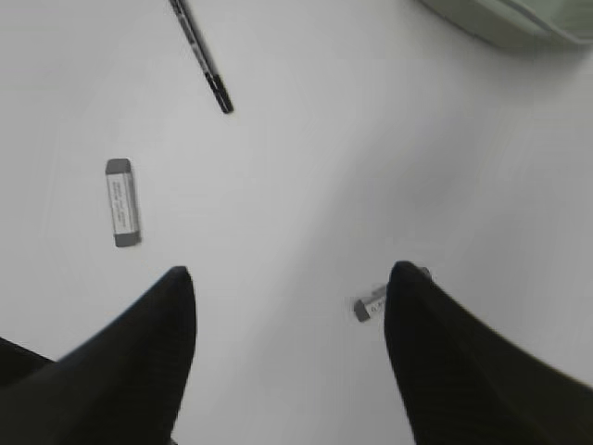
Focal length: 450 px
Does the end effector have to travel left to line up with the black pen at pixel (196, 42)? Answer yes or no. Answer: yes
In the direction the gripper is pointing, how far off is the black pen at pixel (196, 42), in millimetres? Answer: Estimated 240 mm.
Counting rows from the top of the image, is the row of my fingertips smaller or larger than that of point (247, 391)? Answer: The row number is smaller for the fingertips.
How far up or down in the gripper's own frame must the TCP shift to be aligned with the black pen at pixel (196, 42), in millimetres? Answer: It's 45 mm up in the gripper's frame.
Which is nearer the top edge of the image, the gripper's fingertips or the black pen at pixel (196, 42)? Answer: The black pen at pixel (196, 42) is closer to the top edge than the gripper's fingertips.
